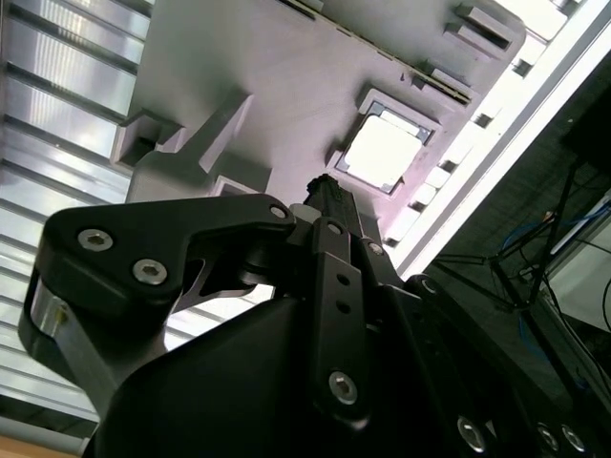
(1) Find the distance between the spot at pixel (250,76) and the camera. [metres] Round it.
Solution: 0.25 metres
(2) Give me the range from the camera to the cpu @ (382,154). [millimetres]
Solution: 263 millimetres
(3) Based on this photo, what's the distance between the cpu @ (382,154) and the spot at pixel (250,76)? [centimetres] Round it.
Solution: 10 centimetres
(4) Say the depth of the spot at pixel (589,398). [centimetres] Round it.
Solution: 82 centimetres
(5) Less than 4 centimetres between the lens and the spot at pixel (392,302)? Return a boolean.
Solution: False
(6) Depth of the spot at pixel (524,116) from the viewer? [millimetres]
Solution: 267 millimetres
